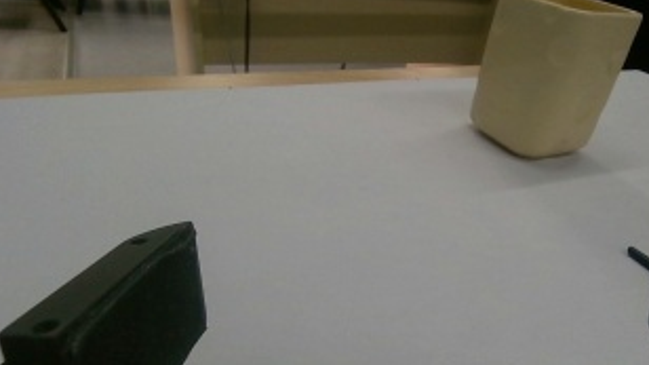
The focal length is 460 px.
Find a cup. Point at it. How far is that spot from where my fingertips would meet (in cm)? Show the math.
Where the fingertips would meet: pixel (420, 242), depth ≈ 11.2 cm
Cup: pixel (561, 36), depth ≈ 30.5 cm
Ahead = object depth − fingertip depth = 30.5 − 11.2 = 19.3 cm
Right of the fingertips ≈ 11.2 cm
Down from the fingertips ≈ -13.4 cm
Total distance = √(ahead² + right² + down²) = √(19.3² + 11.2² + (-13.4)²) = 26.0 cm
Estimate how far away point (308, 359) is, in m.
0.184
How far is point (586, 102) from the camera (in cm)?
34.3
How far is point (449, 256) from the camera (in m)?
0.251
